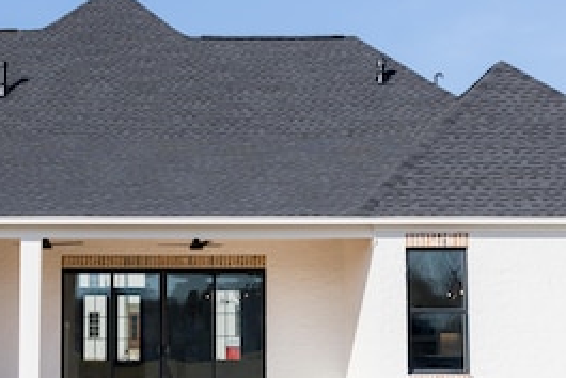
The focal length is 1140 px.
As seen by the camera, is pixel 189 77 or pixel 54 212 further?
pixel 189 77

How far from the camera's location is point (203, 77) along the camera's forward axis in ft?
72.6

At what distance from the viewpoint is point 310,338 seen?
20330 mm

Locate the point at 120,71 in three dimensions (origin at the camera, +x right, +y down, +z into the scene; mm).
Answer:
(-3142, -2288, 22032)

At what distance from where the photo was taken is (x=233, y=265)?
67.2 ft

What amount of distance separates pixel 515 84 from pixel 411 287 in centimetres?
444

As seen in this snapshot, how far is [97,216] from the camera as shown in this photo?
58.3 ft

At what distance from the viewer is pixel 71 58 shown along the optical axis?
73.2 feet

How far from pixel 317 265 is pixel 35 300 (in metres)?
5.42

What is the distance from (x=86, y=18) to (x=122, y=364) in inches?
285

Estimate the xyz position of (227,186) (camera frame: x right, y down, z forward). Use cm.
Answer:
(-91, -4, 1883)

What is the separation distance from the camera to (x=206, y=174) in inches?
756

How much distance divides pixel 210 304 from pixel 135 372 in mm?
1859

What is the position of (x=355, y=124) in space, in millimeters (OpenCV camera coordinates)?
(1297, -1163, 21213)

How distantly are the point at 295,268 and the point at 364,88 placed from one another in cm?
405

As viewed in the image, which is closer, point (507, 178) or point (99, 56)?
point (507, 178)

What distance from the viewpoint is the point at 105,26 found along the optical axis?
23.0 meters

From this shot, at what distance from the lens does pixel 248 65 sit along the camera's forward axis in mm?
22744

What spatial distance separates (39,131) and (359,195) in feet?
19.4

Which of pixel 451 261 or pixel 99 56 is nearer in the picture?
pixel 451 261

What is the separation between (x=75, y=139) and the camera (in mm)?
20097
